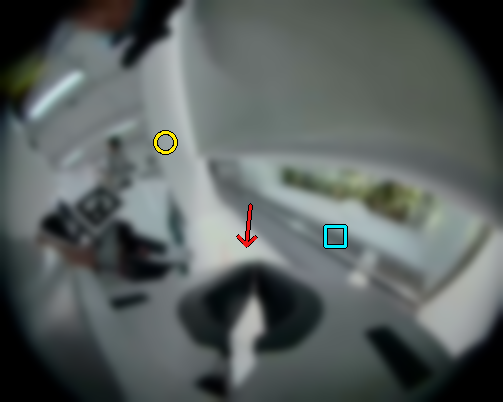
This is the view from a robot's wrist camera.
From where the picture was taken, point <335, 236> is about 10.8 inches away.
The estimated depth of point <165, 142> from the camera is 15.4 inches.
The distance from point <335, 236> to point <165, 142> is 26.7 inches.
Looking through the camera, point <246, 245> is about 14.8 inches away.
